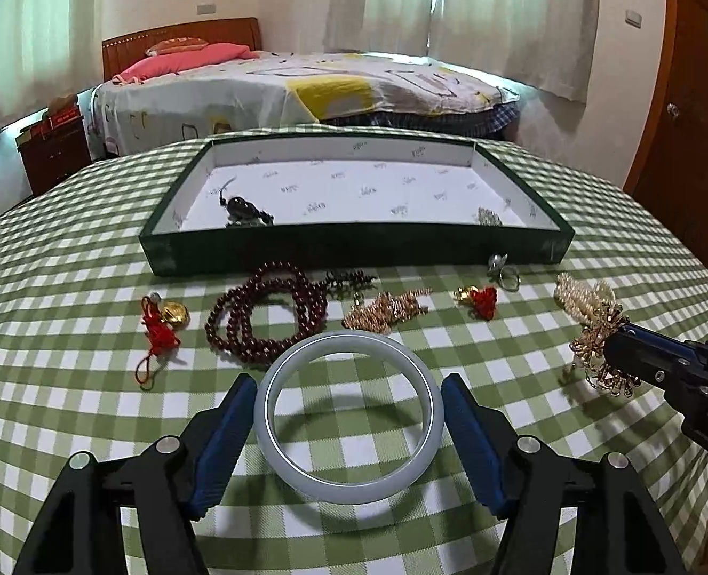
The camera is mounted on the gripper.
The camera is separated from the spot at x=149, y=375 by 14.8 centimetres.
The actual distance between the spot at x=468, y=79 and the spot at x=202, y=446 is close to 167.9 centimetres.
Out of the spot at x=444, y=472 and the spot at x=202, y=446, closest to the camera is the spot at x=202, y=446.
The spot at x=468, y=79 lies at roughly 126.4 centimetres from the camera.
